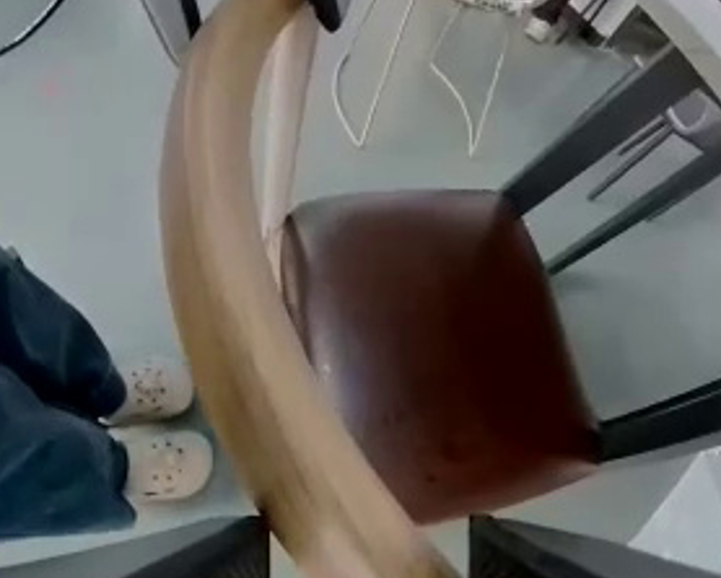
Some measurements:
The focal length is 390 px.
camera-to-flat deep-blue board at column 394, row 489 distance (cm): not visible
